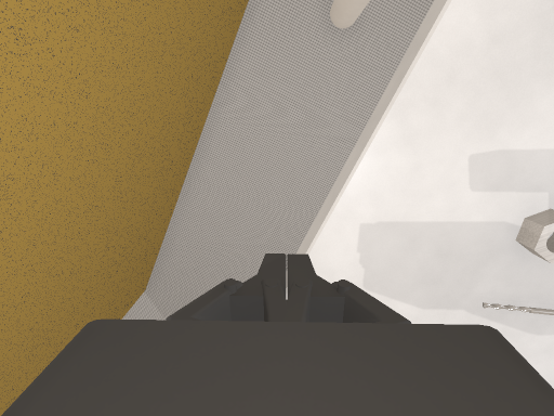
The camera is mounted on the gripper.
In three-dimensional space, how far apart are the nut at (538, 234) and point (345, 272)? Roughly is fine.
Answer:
14 cm
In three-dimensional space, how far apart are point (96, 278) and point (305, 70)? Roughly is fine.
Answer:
89 cm
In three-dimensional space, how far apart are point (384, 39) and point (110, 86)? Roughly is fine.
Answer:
86 cm
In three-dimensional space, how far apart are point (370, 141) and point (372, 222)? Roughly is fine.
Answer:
6 cm
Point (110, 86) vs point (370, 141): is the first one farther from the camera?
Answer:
Yes
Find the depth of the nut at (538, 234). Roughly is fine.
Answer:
19 cm
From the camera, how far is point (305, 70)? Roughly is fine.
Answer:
94 cm
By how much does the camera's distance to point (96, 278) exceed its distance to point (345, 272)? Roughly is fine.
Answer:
44 cm
